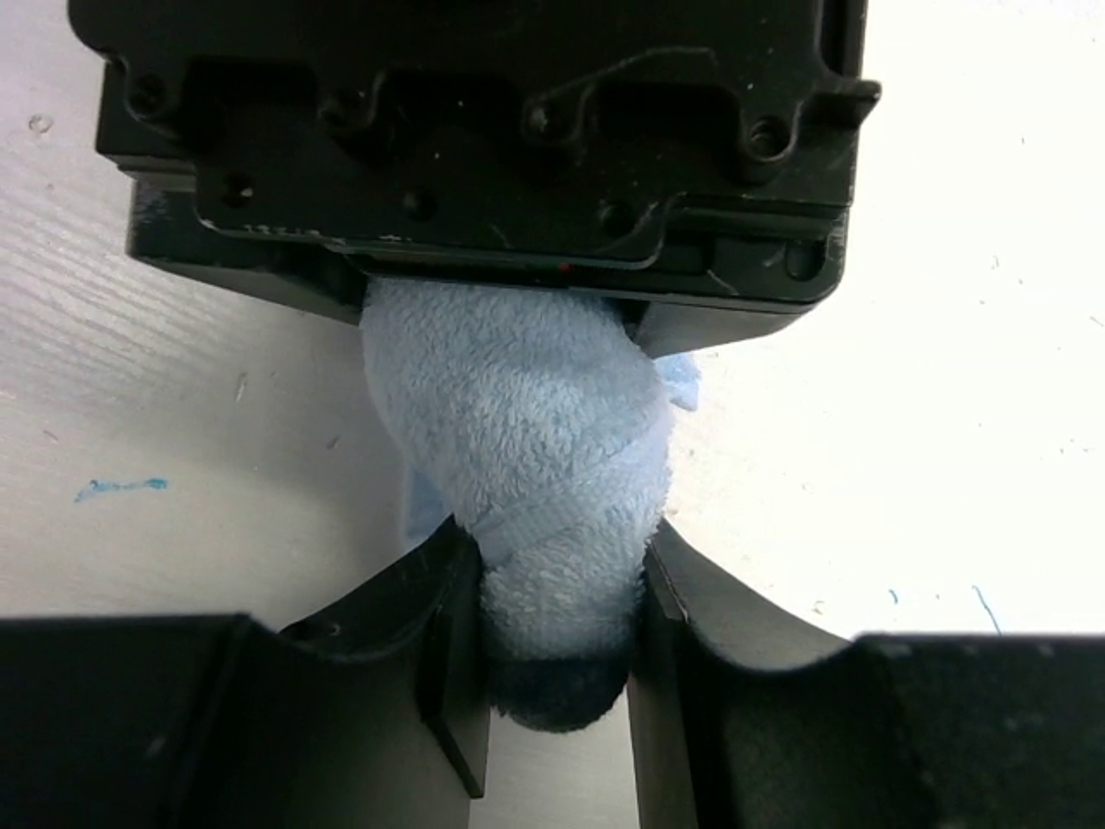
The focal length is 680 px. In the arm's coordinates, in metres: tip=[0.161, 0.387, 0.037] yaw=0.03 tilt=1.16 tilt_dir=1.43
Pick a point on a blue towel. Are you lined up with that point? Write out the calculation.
Blue towel: at (527, 413)
Going straight down, the gripper lands at: (560, 506)
Gap right in the picture ≈ -0.024 m
Gap up in the picture ≈ 0.006 m
Picture right, in the arm's axes = (cos(yaw), sin(yaw)) = (cos(0.03), sin(0.03)) = (1.000, 0.030)
Picture up, in the arm's axes = (-sin(yaw), cos(yaw)) = (-0.030, 1.000)
Move = gap right × picture right + gap up × picture up = -0.024 × (1.000, 0.030) + 0.006 × (-0.030, 1.000) = (-0.024, 0.005) m
Goal = tip + move = (0.161, 0.387) + (-0.024, 0.005) = (0.137, 0.392) m
Length of the move = √((-0.024)² + 0.005²) = 0.025 m
Lined up (within 0.02 m)? 0.025 ≥ 0.02, so no
